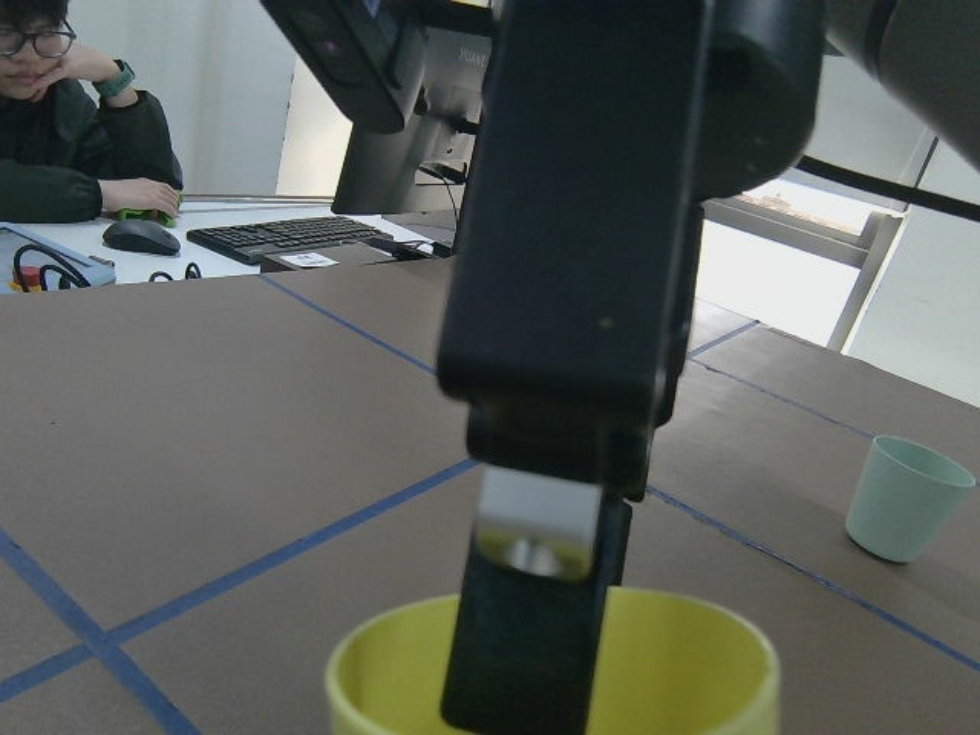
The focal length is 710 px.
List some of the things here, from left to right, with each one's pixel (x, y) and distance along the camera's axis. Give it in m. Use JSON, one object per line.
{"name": "black eyeglasses", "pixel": [48, 43], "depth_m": 1.092}
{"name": "green wristwatch", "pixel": [112, 88], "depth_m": 1.229}
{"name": "black computer mouse", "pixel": [137, 235], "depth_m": 1.077}
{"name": "black keyboard", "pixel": [247, 244], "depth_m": 1.183}
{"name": "light green cup", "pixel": [907, 490], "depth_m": 0.556}

